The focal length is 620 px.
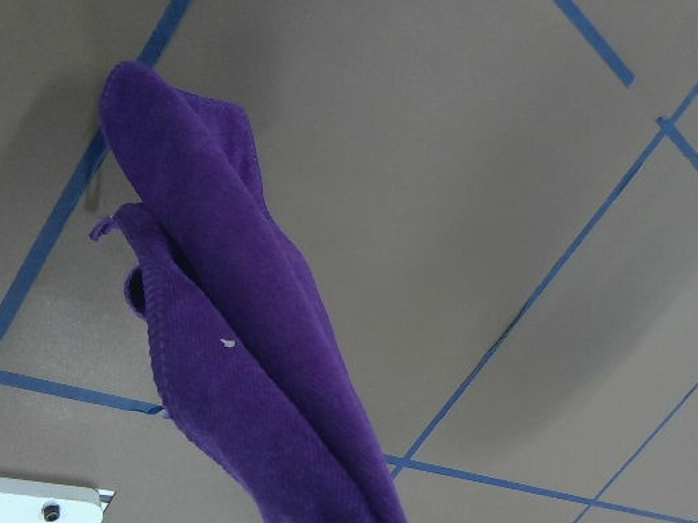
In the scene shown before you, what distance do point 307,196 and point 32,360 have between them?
20.3cm

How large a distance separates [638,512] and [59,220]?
3.137 feet

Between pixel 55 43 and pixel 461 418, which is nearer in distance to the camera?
pixel 55 43

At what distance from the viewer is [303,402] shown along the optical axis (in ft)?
0.64

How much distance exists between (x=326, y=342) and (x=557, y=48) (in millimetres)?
333

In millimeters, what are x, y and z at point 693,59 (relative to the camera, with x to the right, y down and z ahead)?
(284, -167, 512)

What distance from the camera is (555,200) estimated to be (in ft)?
1.72

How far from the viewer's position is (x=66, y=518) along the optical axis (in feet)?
1.46

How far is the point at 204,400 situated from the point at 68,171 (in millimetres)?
210

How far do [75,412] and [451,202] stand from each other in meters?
0.31

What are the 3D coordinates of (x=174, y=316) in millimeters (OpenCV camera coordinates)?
(-58, 18, 206)

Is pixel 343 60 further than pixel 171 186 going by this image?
Yes

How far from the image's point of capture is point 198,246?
235 millimetres

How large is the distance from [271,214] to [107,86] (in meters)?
0.13

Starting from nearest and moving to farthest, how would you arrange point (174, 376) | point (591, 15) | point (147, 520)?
1. point (174, 376)
2. point (591, 15)
3. point (147, 520)

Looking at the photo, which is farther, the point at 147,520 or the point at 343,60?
the point at 147,520

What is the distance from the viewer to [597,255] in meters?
0.58

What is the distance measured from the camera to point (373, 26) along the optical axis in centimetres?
38.0

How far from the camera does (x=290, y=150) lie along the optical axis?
15.63 inches

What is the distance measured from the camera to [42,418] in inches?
16.27

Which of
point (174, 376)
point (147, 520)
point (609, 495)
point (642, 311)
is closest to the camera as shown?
point (174, 376)

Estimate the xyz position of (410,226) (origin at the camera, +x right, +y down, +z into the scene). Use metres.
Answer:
(0.047, -0.027, 0.471)

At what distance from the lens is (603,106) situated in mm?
495
